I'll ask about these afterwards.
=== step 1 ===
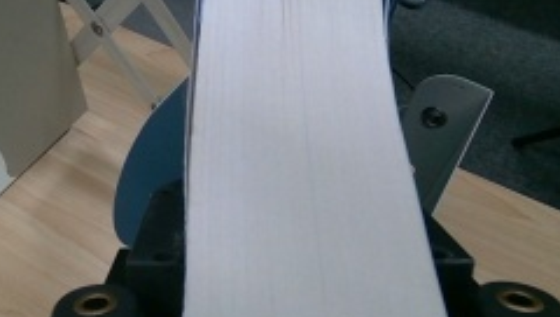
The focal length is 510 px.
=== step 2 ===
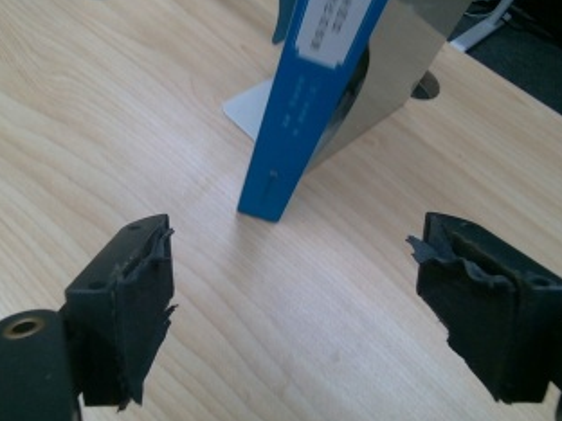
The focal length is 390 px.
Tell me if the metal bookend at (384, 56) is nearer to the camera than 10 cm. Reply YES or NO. NO
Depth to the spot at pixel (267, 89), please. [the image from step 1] 8.6 cm
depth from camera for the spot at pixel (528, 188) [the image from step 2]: 31.6 cm
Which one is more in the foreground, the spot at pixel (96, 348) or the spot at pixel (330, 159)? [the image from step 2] the spot at pixel (96, 348)
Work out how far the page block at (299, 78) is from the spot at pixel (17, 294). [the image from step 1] 27.9 cm
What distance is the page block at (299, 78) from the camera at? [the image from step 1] 8.8 cm
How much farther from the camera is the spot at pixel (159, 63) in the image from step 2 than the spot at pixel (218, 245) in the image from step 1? 22.9 cm
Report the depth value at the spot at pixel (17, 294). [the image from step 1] 29.3 cm
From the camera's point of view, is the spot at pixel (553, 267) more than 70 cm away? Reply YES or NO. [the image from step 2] NO
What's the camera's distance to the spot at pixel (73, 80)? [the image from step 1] 33.0 cm
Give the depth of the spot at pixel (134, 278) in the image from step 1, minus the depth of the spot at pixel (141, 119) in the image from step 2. -19.7 cm
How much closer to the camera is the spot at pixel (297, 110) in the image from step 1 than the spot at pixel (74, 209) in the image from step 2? 14.1 cm
